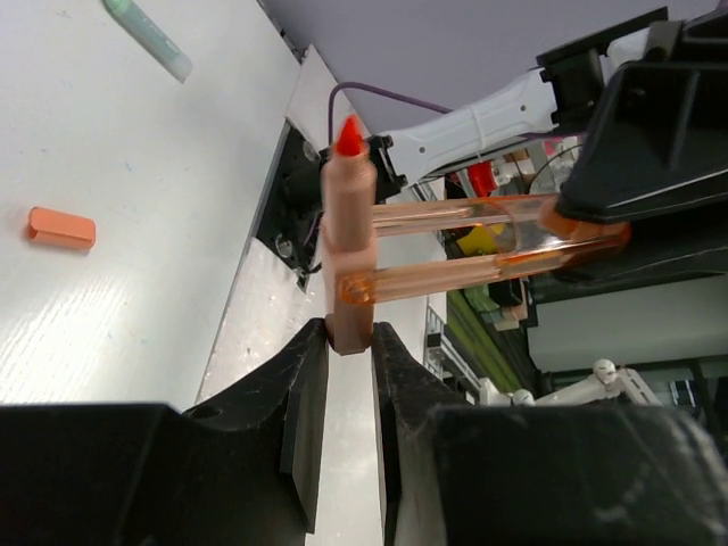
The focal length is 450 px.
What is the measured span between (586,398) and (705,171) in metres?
0.660

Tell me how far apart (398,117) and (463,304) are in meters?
3.159

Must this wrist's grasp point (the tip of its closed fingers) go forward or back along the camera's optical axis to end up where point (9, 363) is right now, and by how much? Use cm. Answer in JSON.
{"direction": "forward", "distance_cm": 12.2}

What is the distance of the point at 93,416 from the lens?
0.034m

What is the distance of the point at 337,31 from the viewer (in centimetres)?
69.0

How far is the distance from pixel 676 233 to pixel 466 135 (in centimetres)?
37.8

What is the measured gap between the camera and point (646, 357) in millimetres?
4639

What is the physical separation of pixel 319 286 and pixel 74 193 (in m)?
0.321

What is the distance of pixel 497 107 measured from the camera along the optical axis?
0.479 metres

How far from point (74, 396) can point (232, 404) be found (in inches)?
11.40

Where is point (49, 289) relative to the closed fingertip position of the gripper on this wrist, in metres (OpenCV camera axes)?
(-0.211, -0.009, 0.151)

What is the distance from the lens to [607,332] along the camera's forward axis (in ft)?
16.144

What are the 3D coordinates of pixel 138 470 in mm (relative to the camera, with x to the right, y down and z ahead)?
(-16, 14, 32)

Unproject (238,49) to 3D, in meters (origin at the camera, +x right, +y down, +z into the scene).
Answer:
(-0.159, -0.283, 0.543)

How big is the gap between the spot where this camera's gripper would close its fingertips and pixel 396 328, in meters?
0.650

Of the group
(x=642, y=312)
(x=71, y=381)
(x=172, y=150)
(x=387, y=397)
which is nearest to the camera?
(x=387, y=397)

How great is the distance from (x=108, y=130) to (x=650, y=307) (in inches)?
217.27

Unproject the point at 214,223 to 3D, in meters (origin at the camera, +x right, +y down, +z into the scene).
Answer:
(-0.155, -0.057, 0.452)

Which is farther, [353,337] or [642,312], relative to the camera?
[642,312]

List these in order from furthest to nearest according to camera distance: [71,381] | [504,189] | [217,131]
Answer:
[504,189] → [217,131] → [71,381]

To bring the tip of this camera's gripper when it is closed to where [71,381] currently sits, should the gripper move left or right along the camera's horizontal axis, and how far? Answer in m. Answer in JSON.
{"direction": "left", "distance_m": 0.196}

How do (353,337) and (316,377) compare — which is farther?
(353,337)

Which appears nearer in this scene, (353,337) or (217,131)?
(353,337)

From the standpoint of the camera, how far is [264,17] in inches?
24.05

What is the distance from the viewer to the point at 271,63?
602 mm

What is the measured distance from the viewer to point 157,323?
1.213ft

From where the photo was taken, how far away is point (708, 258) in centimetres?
13.4
